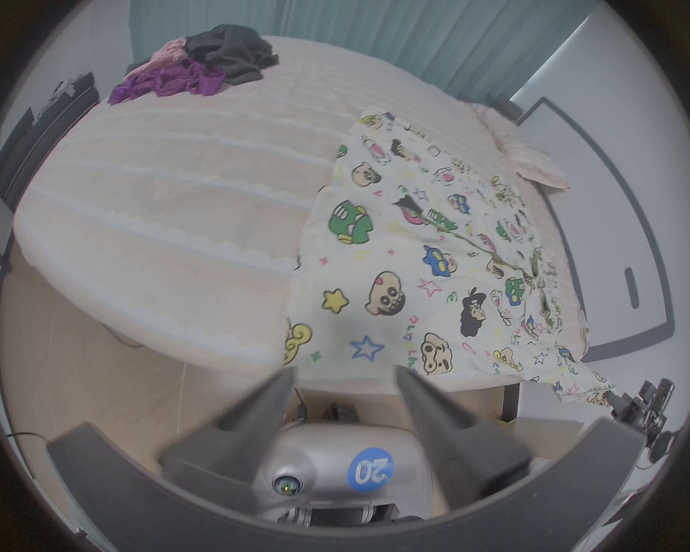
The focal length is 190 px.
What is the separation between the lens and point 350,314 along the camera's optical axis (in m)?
0.160

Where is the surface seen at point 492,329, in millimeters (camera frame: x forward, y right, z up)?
(207, 204, -72)

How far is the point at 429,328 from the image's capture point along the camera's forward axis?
17.7 centimetres

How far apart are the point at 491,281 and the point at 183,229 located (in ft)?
1.290

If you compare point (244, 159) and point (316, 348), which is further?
point (244, 159)

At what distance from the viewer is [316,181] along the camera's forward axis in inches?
8.04

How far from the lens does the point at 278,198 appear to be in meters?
0.182

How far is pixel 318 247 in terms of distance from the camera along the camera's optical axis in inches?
6.77

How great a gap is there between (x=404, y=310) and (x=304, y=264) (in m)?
0.104

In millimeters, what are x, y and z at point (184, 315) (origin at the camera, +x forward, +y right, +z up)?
(123, -130, -32)

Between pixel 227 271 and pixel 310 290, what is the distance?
74 mm

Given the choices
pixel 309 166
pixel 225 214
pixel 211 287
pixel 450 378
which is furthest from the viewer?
pixel 309 166

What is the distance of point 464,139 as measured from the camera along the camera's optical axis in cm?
43.9

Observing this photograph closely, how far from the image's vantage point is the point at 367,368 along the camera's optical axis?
0.500 ft

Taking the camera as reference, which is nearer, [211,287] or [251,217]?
[211,287]

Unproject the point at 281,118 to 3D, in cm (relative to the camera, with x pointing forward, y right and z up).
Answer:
(23.1, -9.7, 24.9)

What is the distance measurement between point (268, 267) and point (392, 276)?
4.60 inches

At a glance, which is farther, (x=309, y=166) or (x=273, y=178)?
(x=309, y=166)

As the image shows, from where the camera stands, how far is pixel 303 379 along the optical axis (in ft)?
0.454

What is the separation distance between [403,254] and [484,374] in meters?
0.194

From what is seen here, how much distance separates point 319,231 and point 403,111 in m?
0.465

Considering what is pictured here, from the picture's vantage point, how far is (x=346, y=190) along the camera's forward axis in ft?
0.664

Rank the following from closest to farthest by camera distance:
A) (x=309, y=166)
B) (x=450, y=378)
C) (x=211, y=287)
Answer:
(x=211, y=287) → (x=450, y=378) → (x=309, y=166)
